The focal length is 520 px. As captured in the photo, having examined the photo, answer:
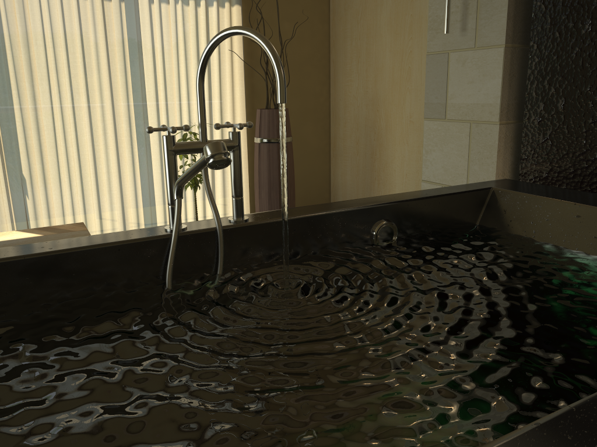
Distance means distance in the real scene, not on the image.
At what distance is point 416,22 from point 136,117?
1778 millimetres

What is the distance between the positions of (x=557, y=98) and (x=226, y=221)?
1.38 metres

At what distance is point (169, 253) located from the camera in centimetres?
119

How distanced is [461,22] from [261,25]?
1.64 metres

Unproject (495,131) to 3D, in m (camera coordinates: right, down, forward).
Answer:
(0.83, -0.35, 2.18)

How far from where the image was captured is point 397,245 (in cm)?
147

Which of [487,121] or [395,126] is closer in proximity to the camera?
[487,121]

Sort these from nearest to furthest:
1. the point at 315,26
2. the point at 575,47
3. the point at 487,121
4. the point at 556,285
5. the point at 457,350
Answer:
the point at 457,350 < the point at 556,285 < the point at 575,47 < the point at 487,121 < the point at 315,26

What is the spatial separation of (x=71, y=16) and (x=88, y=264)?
2.32m

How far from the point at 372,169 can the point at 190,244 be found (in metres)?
2.44

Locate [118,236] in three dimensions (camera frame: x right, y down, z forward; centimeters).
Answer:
(-42, 5, 120)

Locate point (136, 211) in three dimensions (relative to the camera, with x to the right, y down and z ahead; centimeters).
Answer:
(-104, -3, 333)

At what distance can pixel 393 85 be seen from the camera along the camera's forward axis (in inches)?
127

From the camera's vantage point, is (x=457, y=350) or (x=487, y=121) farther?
(x=487, y=121)

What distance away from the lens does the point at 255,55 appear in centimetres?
353

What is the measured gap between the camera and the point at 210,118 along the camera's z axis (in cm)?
343

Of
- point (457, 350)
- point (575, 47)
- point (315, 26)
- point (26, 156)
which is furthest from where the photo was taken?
point (315, 26)

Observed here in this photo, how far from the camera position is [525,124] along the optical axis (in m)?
2.07

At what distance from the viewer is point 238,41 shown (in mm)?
3424

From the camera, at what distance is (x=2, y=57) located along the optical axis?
282cm

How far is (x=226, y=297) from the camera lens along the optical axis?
112cm

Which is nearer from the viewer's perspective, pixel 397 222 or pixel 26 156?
pixel 397 222

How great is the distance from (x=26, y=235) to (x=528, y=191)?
227 centimetres
